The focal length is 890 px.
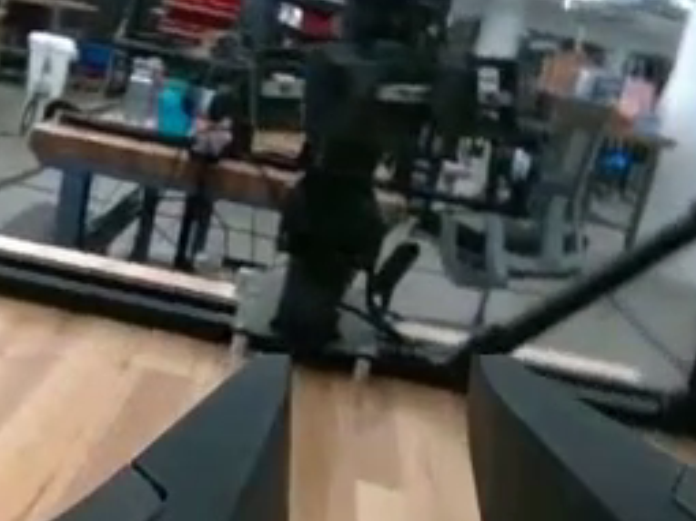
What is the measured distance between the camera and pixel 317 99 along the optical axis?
58.5 centimetres

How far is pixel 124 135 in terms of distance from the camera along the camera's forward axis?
6.130 feet

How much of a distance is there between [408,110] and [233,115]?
4.081 feet

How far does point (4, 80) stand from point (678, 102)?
12.815 feet

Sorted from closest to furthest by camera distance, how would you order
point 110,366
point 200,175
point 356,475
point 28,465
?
point 28,465 → point 356,475 → point 110,366 → point 200,175

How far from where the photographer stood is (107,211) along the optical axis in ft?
7.16

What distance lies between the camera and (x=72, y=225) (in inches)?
73.78

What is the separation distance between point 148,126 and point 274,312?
4.200 feet

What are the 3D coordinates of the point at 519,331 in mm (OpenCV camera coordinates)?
(149, 62, 783)

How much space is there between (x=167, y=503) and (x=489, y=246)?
324.8 cm

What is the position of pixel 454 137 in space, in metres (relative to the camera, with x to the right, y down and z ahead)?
(0.069, -0.081, 0.587)

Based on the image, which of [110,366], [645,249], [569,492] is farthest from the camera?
[645,249]

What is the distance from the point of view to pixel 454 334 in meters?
0.96

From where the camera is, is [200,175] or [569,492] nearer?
[569,492]

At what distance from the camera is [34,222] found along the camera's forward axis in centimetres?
234.3

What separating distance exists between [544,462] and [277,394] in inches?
1.10

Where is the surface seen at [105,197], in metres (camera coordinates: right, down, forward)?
(-0.557, -0.143, 1.992)

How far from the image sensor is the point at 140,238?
2.80 meters

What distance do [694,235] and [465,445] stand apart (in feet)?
0.90

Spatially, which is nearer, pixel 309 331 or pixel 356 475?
pixel 356 475

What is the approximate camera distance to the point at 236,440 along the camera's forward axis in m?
0.08

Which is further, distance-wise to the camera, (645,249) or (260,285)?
(260,285)

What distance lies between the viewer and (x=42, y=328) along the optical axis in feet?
2.34
